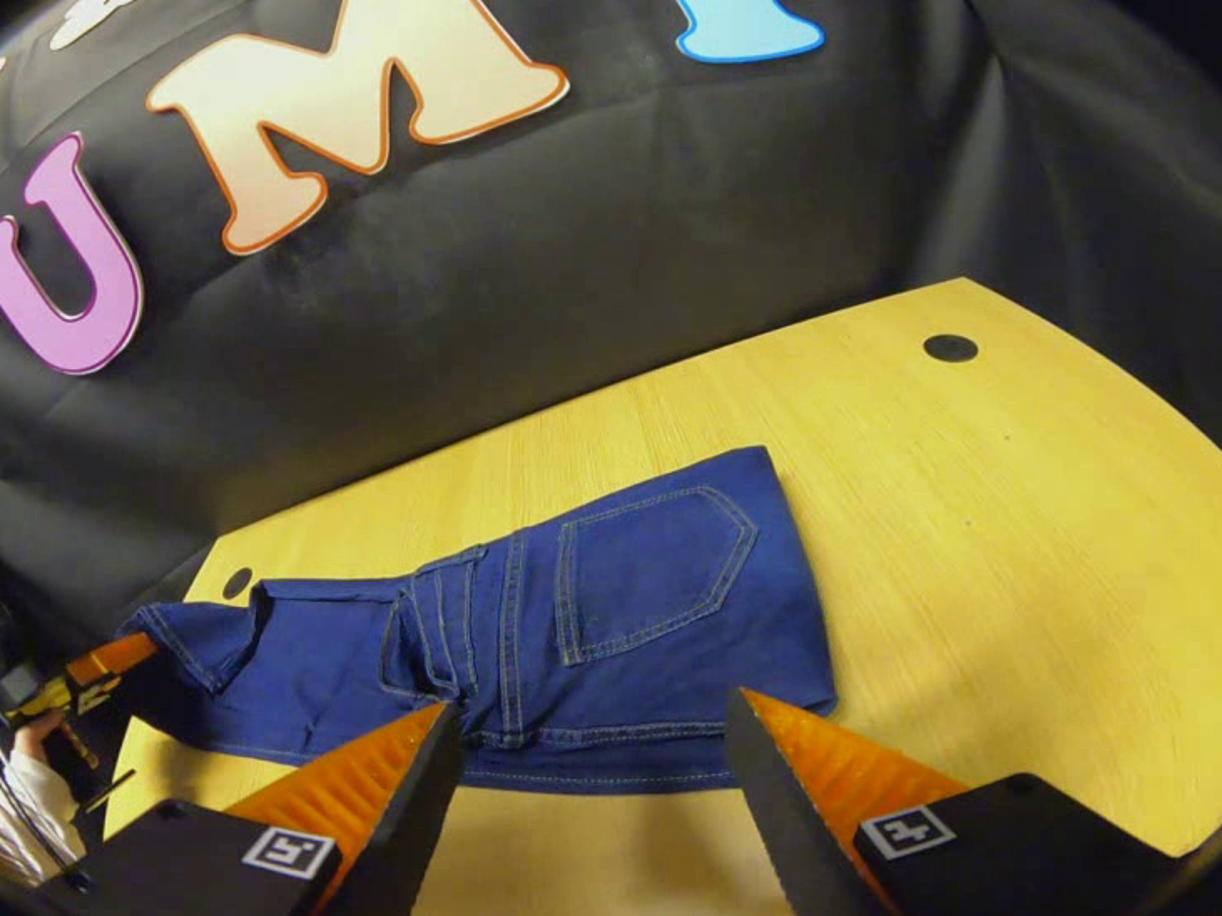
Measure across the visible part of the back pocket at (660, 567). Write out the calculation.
Physical span ≈ 12.5 cm
Edge pixels: (555, 598), (753, 541)
Span in the image = √((753 - 555)² + (598 - 541)²) = 206 px
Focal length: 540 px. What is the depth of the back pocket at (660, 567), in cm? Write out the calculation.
Depth = focal length · physical span / span in the image = 540 · 12.5 / 206 = 32.8 cm
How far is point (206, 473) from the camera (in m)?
0.588
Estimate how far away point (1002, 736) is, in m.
0.190
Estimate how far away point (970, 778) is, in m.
0.182
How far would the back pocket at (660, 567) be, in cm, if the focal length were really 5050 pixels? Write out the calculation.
Depth = focal length · physical span / span in the image = 5050 · 12.5 / 206 = 306.4 cm
